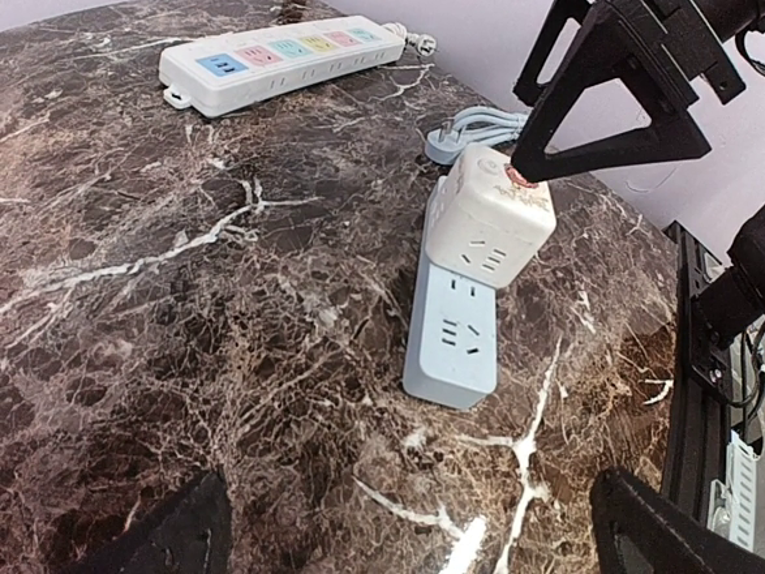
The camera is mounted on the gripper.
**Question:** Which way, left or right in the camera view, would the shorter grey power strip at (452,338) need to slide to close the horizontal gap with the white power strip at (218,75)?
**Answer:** Left

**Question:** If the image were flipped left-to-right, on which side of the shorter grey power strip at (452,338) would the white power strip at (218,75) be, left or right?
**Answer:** Right

